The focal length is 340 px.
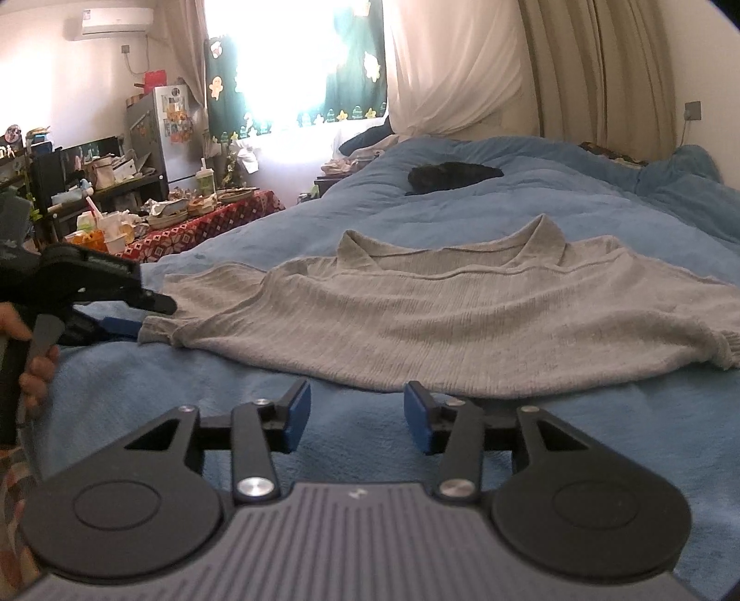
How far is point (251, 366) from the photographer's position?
0.838ft

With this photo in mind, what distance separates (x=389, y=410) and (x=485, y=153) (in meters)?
1.40

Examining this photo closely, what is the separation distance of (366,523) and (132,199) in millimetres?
2984

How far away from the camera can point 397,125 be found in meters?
1.72

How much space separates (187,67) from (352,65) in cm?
159.4

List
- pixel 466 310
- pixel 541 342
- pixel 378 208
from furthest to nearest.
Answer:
pixel 378 208 → pixel 466 310 → pixel 541 342

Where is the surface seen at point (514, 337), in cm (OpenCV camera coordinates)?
(10.5, 2.1, 21.5)

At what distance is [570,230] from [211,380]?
1.443ft

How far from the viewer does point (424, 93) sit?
1.58 m

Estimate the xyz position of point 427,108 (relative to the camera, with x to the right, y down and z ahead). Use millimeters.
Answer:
(371, -1062, 1602)

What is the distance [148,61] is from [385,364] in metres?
3.53

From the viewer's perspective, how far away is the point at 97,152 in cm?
207.5

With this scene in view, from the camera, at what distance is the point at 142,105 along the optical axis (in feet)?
6.83

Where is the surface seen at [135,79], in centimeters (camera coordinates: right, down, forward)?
(-205.8, -210.5, 215.5)

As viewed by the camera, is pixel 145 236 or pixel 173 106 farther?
pixel 173 106

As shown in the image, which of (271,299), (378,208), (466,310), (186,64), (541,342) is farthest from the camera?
(186,64)

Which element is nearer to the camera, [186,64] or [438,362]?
[438,362]

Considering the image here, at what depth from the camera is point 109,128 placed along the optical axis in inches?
84.25

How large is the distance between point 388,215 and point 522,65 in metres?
1.38

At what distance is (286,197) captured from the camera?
246.8 cm

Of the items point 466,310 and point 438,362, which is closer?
point 438,362

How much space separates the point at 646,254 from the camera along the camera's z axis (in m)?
0.26

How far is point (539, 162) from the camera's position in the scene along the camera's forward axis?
3.505 feet
